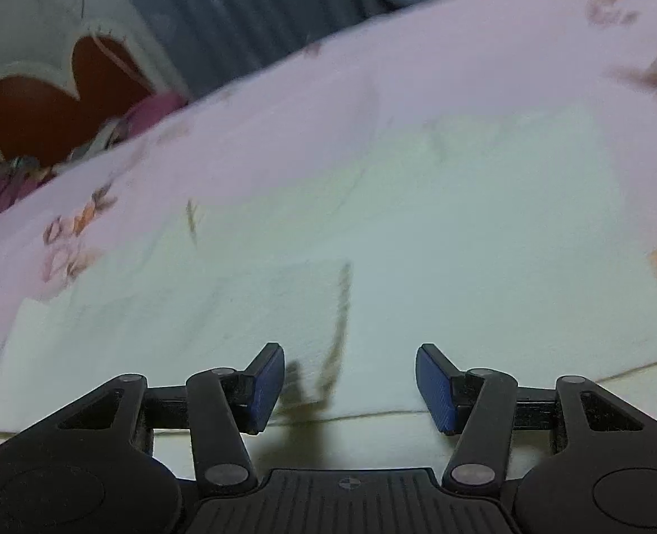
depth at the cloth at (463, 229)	19.7 centimetres
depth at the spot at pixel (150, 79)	142.9 centimetres
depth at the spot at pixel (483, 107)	24.7 centimetres
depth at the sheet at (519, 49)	27.1 centimetres
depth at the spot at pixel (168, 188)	35.2 centimetres
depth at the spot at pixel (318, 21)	127.7 centimetres
